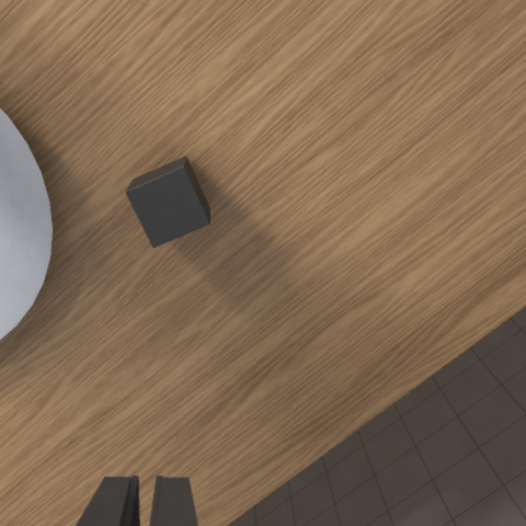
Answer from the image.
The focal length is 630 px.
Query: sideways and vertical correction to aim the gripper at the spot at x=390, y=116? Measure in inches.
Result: Shift 4.4 inches right and 1.5 inches up.
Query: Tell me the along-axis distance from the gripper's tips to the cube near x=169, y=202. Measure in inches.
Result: Still 9.6 inches.
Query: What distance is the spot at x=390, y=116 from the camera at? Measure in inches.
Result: Its depth is about 14.1 inches.
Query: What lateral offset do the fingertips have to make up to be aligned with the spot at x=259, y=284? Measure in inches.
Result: Should be 1.5 inches right.
